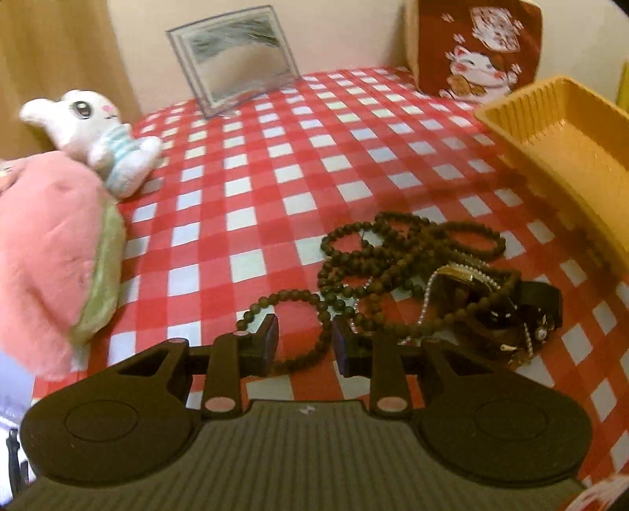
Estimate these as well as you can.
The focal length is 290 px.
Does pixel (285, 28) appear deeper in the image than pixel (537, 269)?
yes
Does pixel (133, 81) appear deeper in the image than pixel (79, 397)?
yes
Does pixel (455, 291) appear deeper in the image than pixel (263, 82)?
no
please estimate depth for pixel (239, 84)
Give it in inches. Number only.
17.0
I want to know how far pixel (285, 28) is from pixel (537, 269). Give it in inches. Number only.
23.1
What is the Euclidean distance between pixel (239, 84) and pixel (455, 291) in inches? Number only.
17.8
